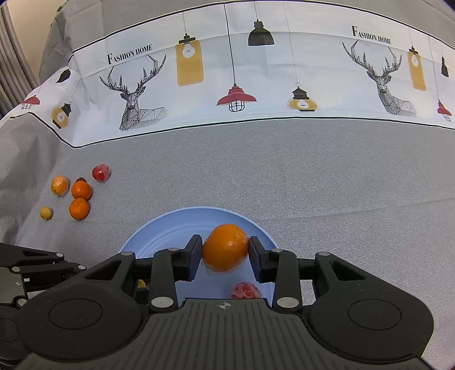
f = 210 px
Turning the picture 90 degrees anticlockwise into portrait, which half would hold the small yellow fruit at (x=45, y=212), the bottom or top?
Bottom.
To guide a person at the camera from the orange at (x=225, y=248) to the orange-yellow fruit at (x=60, y=184), do I say go left or right?
Left.
If a sideways scanning beam hits the orange at (x=225, y=248) after the small yellow fruit at (x=45, y=212), is it travelling toward the left or right?
Right.
In 'the orange at (x=225, y=248) is ___ the camera than the small yellow fruit at (x=45, y=212)', which phrase, farther from or closer to, would make the sentence right?
Closer to.
Would the small yellow fruit at (x=45, y=212) need a longer hook than the orange at (x=225, y=248) to pull it in to the camera?
Yes.
